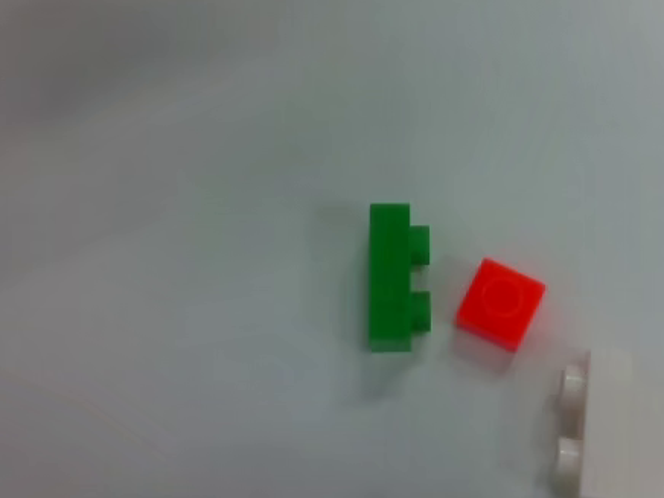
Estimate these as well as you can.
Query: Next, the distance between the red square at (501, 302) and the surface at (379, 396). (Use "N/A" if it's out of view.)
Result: about 35 mm
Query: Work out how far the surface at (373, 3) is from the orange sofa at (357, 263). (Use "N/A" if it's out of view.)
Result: N/A
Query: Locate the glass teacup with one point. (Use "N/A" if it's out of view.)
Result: N/A
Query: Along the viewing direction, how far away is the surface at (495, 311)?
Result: about 206 mm
